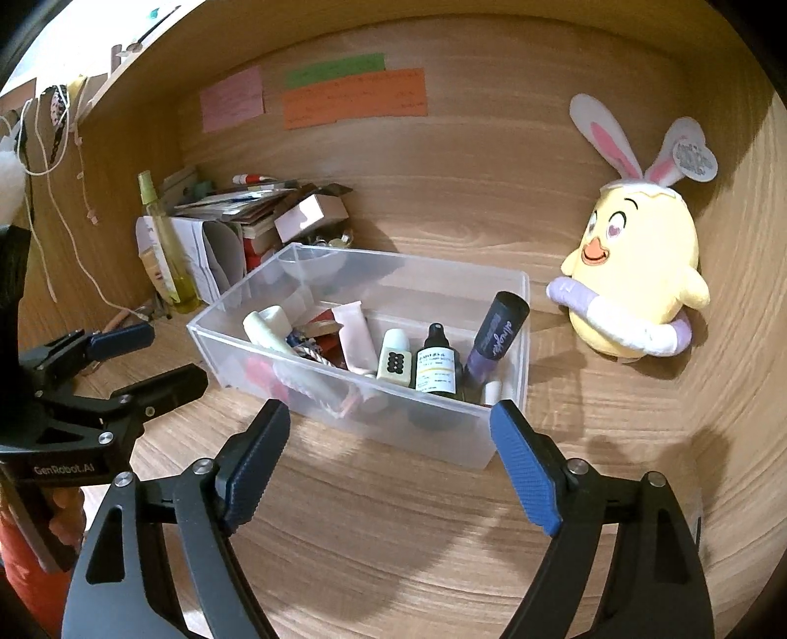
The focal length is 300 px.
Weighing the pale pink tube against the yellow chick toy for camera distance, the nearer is the yellow chick toy.
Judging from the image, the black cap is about 0.049m long.
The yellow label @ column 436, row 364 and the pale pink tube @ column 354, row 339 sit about 0.097m from each other.
